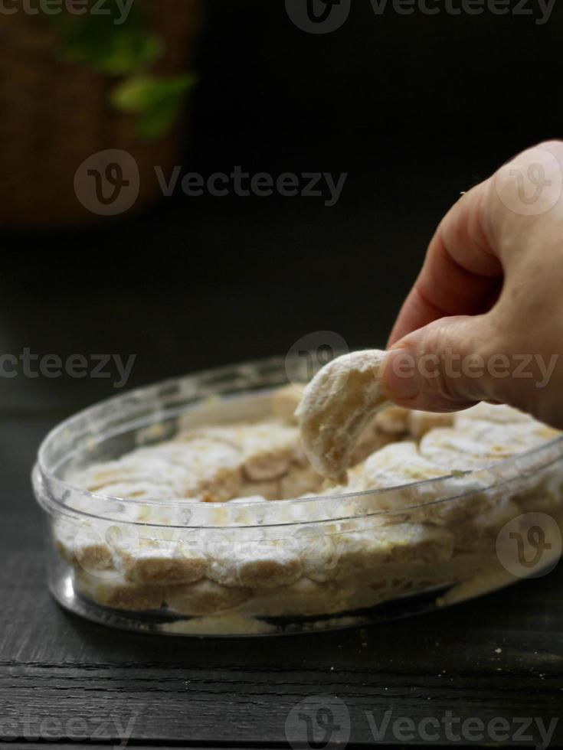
Prompt: How far back from the lens is the green plant leaf seen at (153,102)? Use mm. Digits only.
Response: 833

Prompt: gripper aperture needed for the powdered sugar cookie seen at (339,409)? Use mm. Digits only.
Response: 24

Prompt: Camera distance of the powdered sugar cookie seen at (339,409)? Use mm. Digits only.
Response: 516

